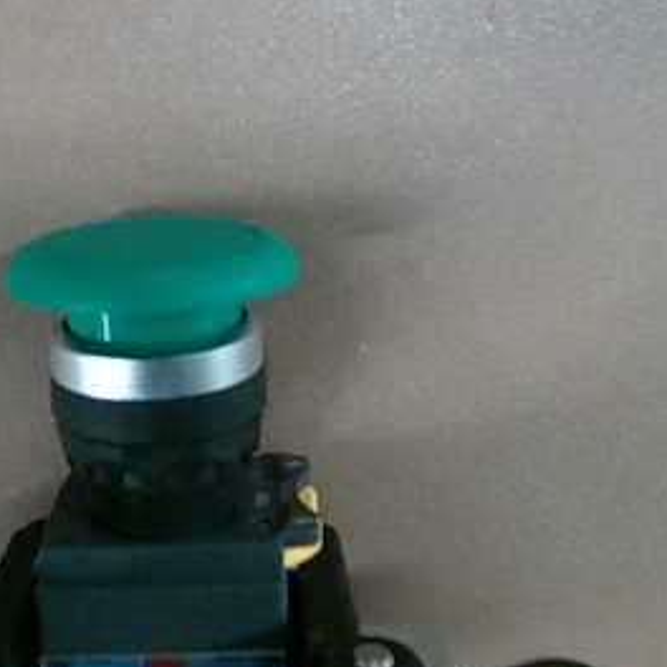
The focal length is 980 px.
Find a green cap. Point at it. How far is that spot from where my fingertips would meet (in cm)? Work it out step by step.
Where the fingertips would meet: pixel (173, 579), depth ~ 16.4 cm
Green cap: pixel (140, 284), depth ~ 12.5 cm
Ahead = object depth - fingertip depth = 12.5 - 16.4 = -3.9 cm
Right of the fingertips ~ -0.2 cm
Down from the fingertips ~ -5.2 cm
Total distance = sqrt(ahead**2 + right**2 + down**2) = sqrt((-3.9)**2 + (-0.2)**2 + (-5.2)**2) = 6.5 cm
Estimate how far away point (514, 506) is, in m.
0.154
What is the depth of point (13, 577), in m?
0.142
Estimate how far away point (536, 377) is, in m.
0.152
